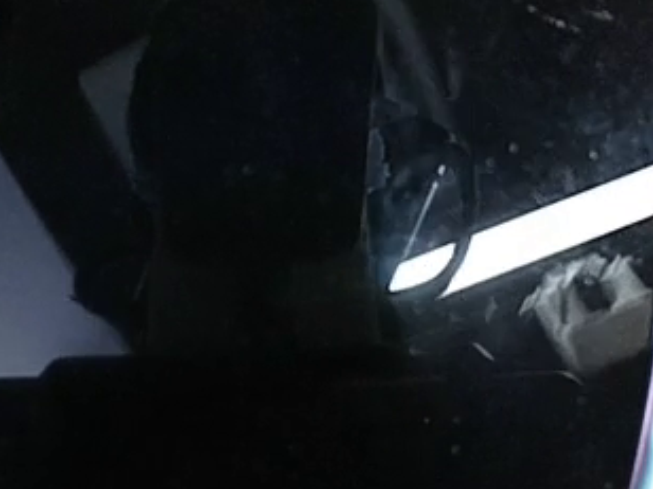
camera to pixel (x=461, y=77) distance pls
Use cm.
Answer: Roughly 5.9 centimeters.
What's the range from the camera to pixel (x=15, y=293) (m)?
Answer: That's 0.058 meters.
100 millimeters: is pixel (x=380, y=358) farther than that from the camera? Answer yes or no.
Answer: no
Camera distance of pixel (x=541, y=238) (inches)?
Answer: It's roughly 2.5 inches from the lens.
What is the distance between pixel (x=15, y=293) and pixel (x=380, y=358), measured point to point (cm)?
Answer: I get 3.2 centimeters.
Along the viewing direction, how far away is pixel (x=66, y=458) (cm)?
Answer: The camera is 6.0 centimeters from pixel (x=66, y=458).
